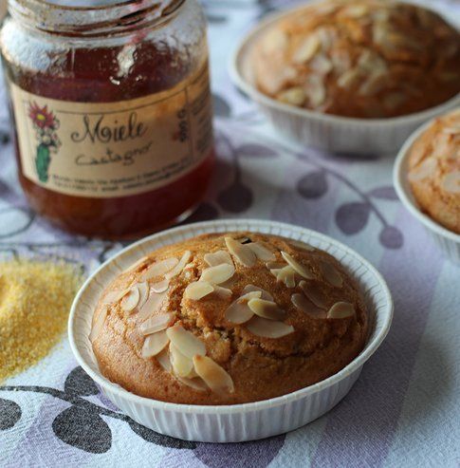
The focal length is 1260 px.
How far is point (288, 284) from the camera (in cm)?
44.6
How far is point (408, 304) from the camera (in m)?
0.50
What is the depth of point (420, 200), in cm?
51.8
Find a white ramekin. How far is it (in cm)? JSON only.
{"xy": [236, 413], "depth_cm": 41.9}
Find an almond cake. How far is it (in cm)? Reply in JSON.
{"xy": [228, 320], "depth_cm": 43.5}
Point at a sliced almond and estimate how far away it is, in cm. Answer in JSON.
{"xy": [268, 327], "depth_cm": 43.3}
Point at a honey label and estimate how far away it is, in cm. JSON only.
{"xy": [114, 140], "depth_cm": 51.4}
